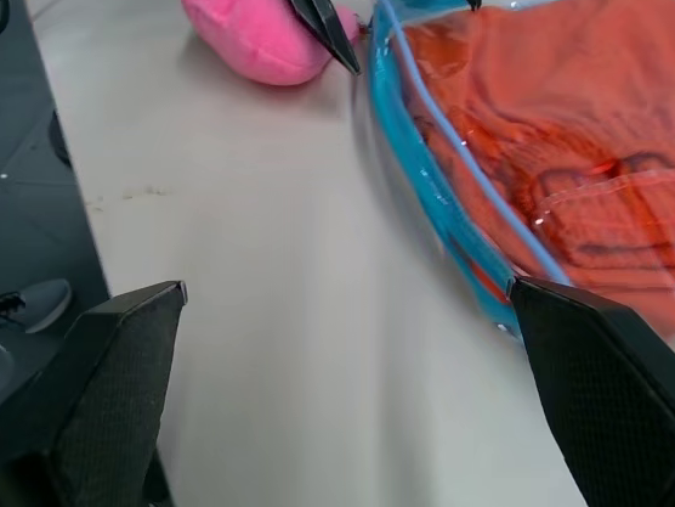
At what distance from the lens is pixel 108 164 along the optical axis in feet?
0.809

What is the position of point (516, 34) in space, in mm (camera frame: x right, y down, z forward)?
(103, -126, 276)

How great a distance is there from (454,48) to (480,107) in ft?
0.156

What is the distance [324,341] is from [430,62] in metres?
0.161

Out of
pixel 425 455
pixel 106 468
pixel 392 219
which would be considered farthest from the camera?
pixel 392 219

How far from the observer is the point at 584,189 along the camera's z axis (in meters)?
0.209

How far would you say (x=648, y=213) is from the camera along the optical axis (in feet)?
0.654

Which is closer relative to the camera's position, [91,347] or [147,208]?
[91,347]

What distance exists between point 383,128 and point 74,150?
165mm

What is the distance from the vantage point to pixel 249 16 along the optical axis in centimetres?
23.8

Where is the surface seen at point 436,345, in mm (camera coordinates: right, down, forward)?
(41, 39, 202)

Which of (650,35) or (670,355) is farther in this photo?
(650,35)

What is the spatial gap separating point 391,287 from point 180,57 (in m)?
0.194

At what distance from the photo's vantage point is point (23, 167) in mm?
1008

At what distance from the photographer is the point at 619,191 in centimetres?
20.6

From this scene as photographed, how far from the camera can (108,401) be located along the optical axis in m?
0.065

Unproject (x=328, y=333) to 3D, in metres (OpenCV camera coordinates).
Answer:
(-0.004, 0.035, 0.208)

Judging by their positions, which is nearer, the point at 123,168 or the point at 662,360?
the point at 662,360

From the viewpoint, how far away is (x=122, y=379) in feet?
0.228

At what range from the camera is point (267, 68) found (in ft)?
0.819

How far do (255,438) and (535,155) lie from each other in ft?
0.572

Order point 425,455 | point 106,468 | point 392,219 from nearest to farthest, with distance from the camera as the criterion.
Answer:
1. point 106,468
2. point 425,455
3. point 392,219

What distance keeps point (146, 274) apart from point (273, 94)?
0.129 metres
